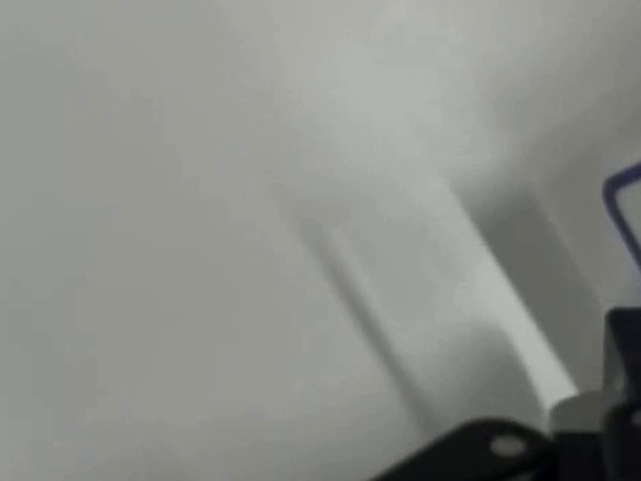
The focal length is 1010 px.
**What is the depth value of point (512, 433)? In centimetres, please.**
approximately 12.1 centimeters

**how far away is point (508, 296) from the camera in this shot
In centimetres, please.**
approximately 17.4 centimeters

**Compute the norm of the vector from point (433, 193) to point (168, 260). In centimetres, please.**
approximately 4.6 centimeters

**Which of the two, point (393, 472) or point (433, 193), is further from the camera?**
point (433, 193)

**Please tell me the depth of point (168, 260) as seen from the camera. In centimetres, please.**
approximately 15.4 centimeters

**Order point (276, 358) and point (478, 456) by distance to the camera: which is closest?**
point (478, 456)

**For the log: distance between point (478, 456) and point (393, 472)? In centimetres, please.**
approximately 1.0 centimeters

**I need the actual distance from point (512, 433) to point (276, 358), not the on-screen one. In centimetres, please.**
approximately 4.8 centimeters

